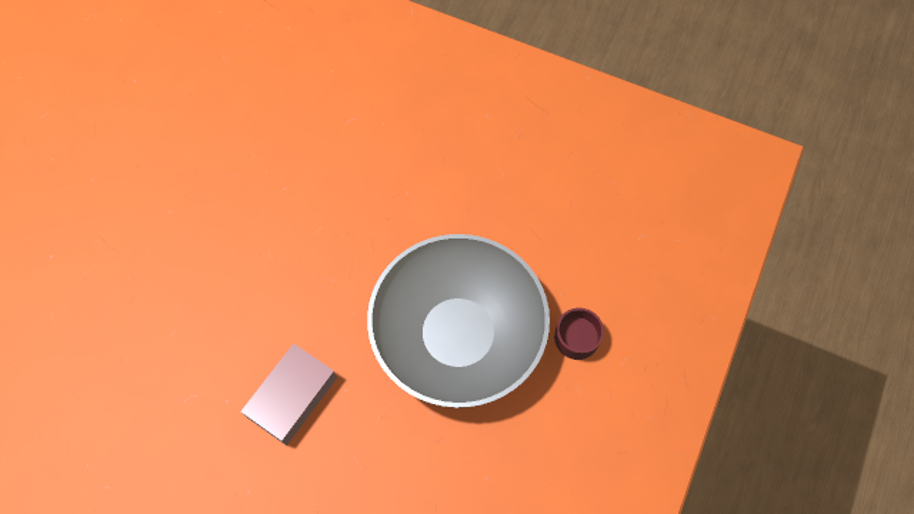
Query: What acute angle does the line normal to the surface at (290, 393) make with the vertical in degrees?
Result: 0
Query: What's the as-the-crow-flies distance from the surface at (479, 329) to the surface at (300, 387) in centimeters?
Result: 14
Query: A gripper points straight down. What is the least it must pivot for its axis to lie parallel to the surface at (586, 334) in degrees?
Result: 90
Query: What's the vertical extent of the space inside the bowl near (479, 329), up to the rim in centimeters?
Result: 4
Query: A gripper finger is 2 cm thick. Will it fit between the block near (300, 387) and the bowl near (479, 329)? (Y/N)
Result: Y
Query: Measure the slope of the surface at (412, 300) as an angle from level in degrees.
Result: 34
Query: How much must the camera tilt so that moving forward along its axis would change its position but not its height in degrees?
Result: 67
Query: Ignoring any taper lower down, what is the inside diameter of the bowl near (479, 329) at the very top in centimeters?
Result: 13
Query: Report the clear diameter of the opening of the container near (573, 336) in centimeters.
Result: 3
